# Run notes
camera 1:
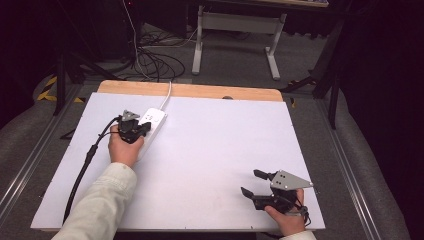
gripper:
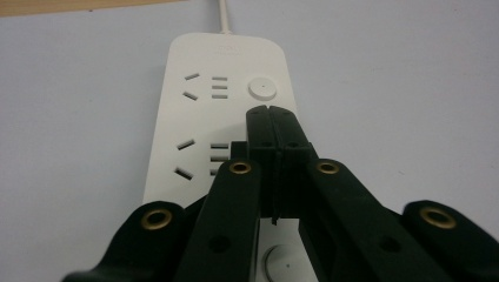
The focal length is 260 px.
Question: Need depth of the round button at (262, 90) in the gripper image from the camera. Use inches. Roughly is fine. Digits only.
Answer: 5

